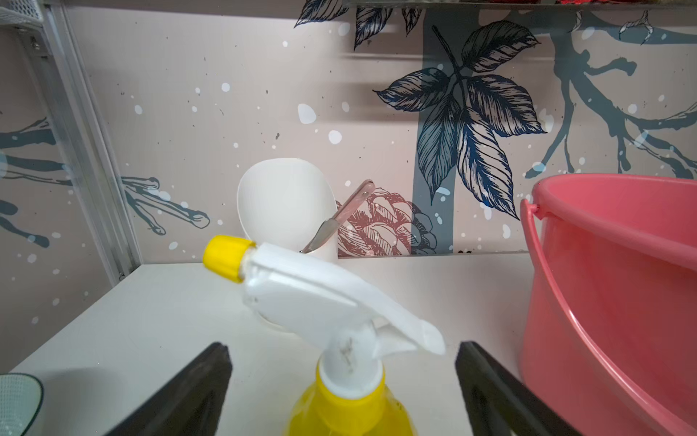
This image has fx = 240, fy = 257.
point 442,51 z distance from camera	16.2 inches
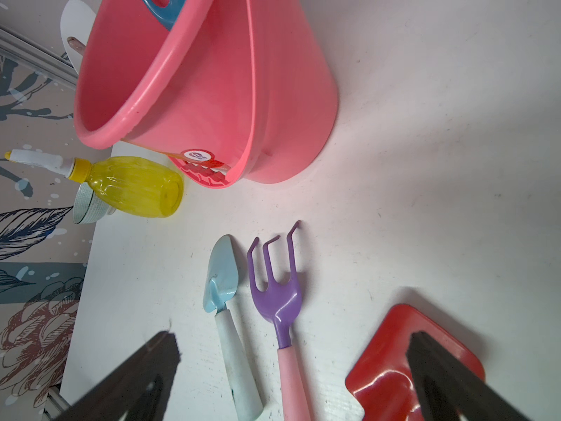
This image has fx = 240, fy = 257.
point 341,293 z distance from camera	8.8 inches
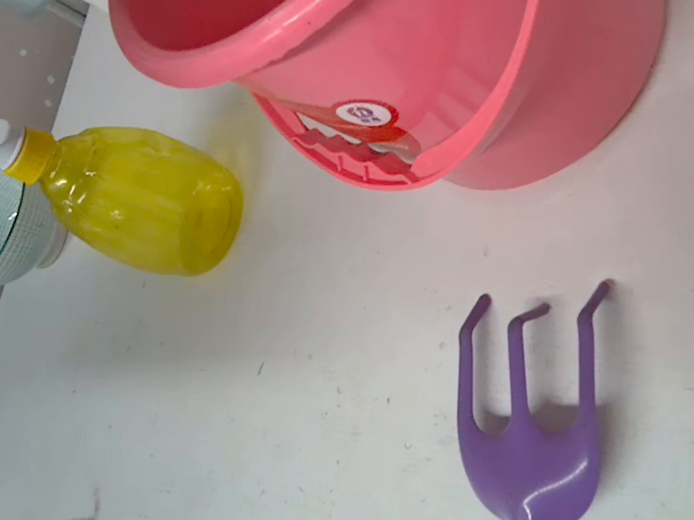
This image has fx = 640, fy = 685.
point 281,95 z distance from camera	8.6 inches
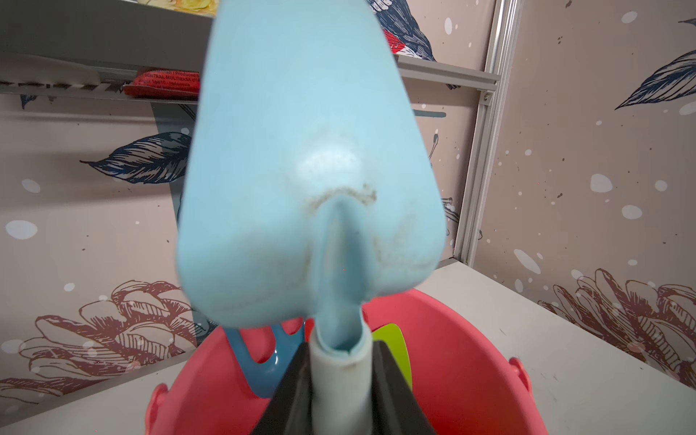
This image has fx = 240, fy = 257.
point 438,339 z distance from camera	8.0 inches
